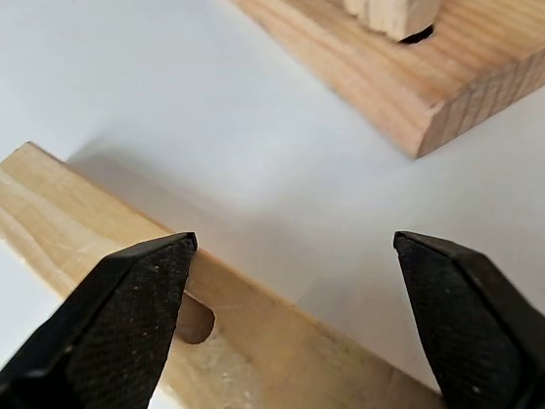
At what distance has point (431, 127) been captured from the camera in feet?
0.375

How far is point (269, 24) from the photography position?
7.53 inches

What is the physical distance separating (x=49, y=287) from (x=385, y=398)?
112 mm

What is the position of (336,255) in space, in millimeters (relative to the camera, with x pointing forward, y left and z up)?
(108, -24, -19)

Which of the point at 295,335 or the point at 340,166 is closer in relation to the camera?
the point at 295,335

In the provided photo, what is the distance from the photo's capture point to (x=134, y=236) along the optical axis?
10.6cm

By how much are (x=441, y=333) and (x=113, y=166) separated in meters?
0.159

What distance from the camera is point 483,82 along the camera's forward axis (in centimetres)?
11.0

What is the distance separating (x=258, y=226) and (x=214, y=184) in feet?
0.106

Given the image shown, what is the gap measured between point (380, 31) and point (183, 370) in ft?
0.495

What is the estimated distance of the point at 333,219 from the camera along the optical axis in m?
0.117

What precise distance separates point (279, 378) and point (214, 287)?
0.108 ft

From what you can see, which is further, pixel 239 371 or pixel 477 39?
pixel 477 39

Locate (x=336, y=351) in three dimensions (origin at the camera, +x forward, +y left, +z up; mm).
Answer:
(77, -17, -39)

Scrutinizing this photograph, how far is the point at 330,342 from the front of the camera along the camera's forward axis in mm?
78

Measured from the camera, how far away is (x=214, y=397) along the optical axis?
76 millimetres

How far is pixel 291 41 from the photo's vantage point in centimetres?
17.7

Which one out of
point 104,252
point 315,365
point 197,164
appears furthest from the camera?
point 197,164

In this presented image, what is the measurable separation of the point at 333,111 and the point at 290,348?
115 mm

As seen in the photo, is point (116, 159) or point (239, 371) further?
point (116, 159)

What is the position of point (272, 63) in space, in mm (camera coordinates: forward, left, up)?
(180, 0, 83)

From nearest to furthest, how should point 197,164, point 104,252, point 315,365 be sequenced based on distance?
point 315,365 → point 104,252 → point 197,164

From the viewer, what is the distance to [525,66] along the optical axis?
11.5 centimetres
